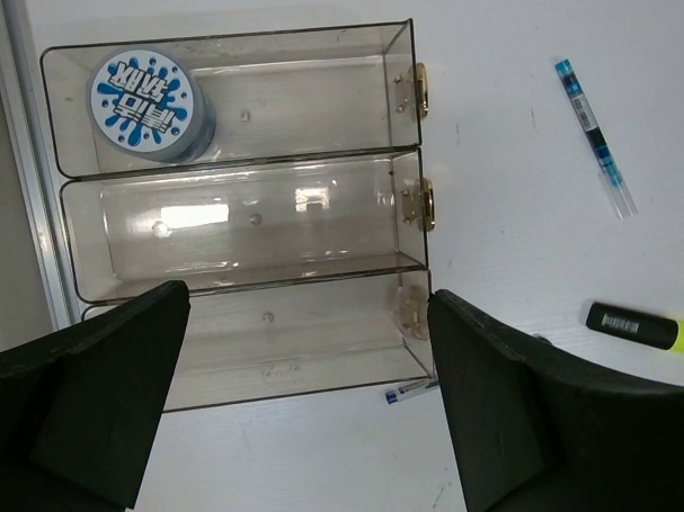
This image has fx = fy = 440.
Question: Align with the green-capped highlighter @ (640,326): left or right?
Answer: right

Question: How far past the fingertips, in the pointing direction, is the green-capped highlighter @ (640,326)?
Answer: 10 centimetres

